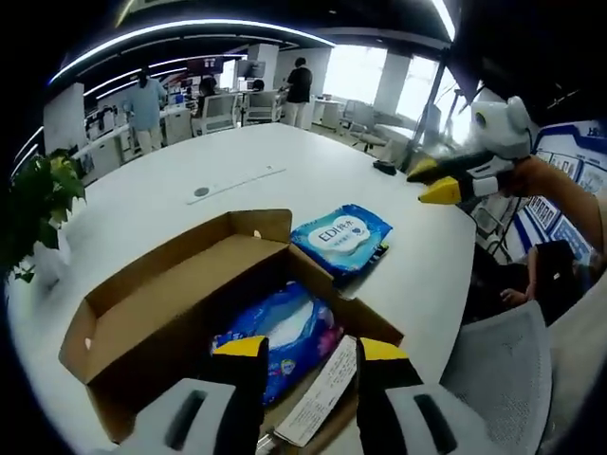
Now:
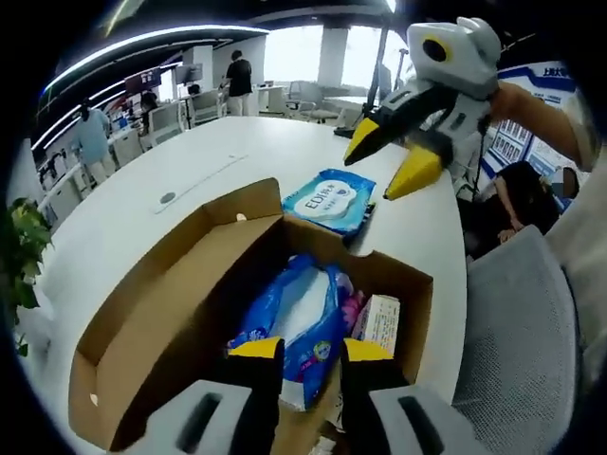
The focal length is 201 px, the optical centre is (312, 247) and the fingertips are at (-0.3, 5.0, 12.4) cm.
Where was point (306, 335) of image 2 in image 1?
[278, 350]
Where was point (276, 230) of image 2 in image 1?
[280, 257]
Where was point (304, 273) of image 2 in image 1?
[296, 299]
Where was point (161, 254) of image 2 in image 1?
[181, 245]
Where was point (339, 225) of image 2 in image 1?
[343, 262]
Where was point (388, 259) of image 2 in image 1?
[367, 308]
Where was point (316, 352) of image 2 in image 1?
[282, 366]
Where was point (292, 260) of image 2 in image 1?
[290, 284]
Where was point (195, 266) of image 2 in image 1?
[206, 267]
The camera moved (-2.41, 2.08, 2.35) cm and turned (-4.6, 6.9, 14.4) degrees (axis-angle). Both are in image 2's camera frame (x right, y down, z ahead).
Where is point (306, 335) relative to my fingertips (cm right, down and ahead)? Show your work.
Same point in image 1: (278, 350)
Lens distortion: small
With the camera's turn undone = (278, 350) rotated by (4.6, -6.9, -14.4) degrees = (279, 340)
Shift in x = 279 - 306 = -27 px
Pixels from centre = 279 - 312 = -33 px
Depth = (focal length * move right - pixels from centre * move ahead) / shift = (201 * (-2.41) - (-33) * 2.35) / (-27) = (-484.41 - (-77.55)) / (-27) = -406.86 / (-27) = 15.1 cm
Right of the camera ≈ -0.5 cm
Down from the camera ≈ 7.0 cm
Offset = (right, down, depth) - fingertips = (-0.5, 7.0, 15.1) - (-0.3, 5.0, 12.4) = (-0.2, 2.0, 2.7) cm
If I closed now, would that point be between the fingertips? no
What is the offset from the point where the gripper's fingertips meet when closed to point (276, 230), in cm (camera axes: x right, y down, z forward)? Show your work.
Same point in image 1: (280, 257)
Lens distortion: small
With the camera's turn undone = (280, 257) rotated by (4.6, -6.9, -14.4) degrees = (257, 252)
Shift in y = 252 - 230 = 22 px
Pixels from centre = 252 - 247 = 5 px
Depth = (focal length * move down - pixels from centre * move ahead) / shift = (201 * 2.08 - 5 * 2.35) / 22 = (418.08 - 11.75) / 22 = 406.33 / 22 = 18.5 cm
Right of the camera = (x - centre x) * depth / focal length = (276 - 312) * 18.5 / 201 = -3.3 cm
Down from the camera = (y - centre y) * depth / focal length = (230 - 247) * 18.5 / 201 = -1.6 cm
Offset = (right, down, depth) - fingertips = (-3.3, -1.6, 18.5) - (-0.3, 5.0, 12.4) = (-3.0, -6.6, 6.1) cm
If I closed now, would that point be between the fingertips? no
